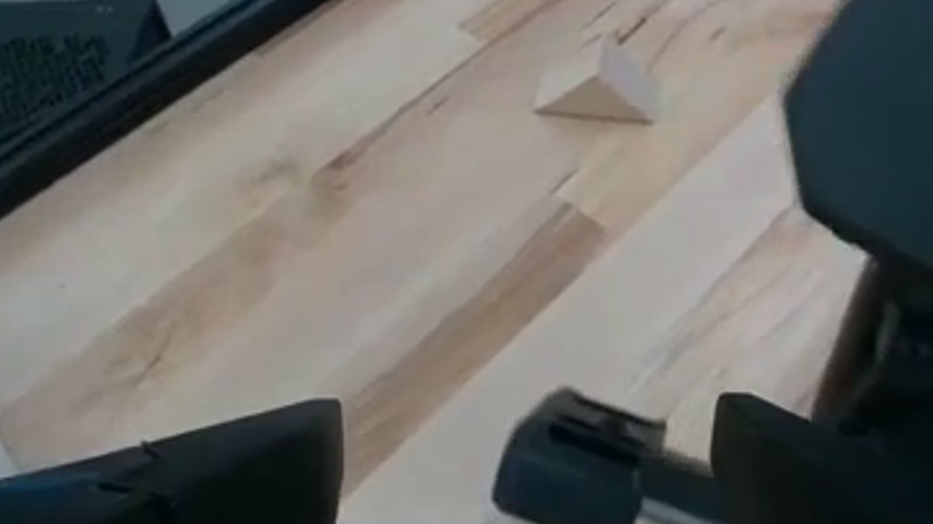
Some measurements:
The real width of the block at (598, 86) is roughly 2 inches.
